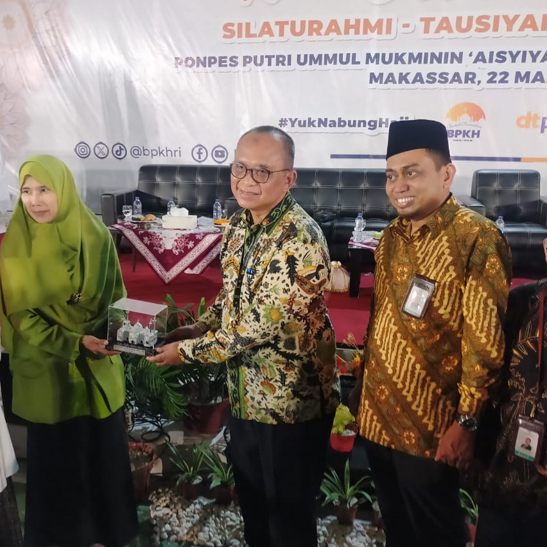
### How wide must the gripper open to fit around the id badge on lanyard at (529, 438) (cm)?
7.1 cm

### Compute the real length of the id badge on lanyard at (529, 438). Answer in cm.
10.9 cm

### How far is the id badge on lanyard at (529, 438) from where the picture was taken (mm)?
1816 mm

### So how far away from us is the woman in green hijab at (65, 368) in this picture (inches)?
89.3 in

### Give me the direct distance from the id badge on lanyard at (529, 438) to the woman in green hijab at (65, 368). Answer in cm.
136.7 cm

